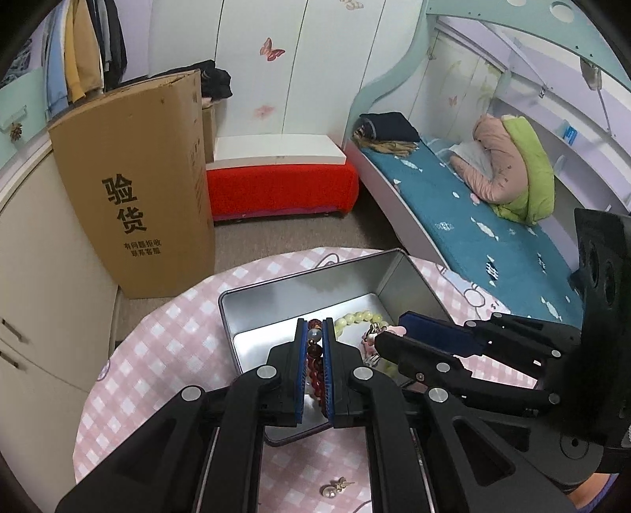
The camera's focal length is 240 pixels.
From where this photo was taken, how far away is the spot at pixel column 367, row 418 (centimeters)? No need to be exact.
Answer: 7
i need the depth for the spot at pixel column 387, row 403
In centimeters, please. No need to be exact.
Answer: 6
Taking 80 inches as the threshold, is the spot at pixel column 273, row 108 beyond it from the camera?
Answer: no
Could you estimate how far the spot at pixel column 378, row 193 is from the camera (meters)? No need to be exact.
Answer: 1.12
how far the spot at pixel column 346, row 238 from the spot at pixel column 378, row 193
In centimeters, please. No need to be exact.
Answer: 33
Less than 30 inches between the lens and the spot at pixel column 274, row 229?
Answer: no
